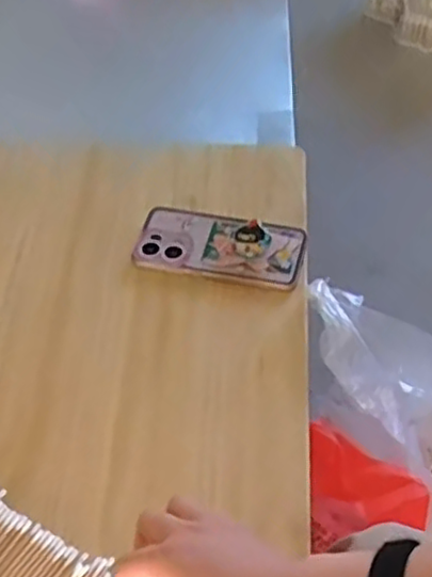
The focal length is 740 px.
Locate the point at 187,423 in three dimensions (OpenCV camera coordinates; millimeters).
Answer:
(-24, 117, 630)

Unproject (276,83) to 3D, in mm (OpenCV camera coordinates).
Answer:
(85, -270, 1027)

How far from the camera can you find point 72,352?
0.676 m

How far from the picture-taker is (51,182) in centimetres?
80.4

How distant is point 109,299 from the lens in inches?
28.03

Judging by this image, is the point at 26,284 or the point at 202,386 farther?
the point at 26,284

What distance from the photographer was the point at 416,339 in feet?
3.201

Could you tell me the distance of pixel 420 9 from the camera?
171.9 centimetres

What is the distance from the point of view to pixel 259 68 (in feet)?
3.565

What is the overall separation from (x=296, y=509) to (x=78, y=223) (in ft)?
1.207

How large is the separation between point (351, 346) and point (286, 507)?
16.0 cm

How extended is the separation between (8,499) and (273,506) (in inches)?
8.15

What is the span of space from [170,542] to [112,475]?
14.4cm

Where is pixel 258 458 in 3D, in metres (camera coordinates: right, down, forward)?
(0.035, 0.141, 0.598)

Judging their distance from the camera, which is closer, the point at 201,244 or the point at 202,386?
the point at 202,386

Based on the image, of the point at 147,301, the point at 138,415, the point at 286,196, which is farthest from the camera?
the point at 286,196

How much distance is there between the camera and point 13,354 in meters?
0.671

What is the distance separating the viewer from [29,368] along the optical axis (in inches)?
26.15

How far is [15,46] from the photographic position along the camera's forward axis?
4.480ft

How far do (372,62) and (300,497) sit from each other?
1.541 meters

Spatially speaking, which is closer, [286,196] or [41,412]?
[41,412]

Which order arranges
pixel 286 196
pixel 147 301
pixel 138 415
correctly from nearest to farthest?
pixel 138 415 → pixel 147 301 → pixel 286 196

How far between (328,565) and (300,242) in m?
0.379
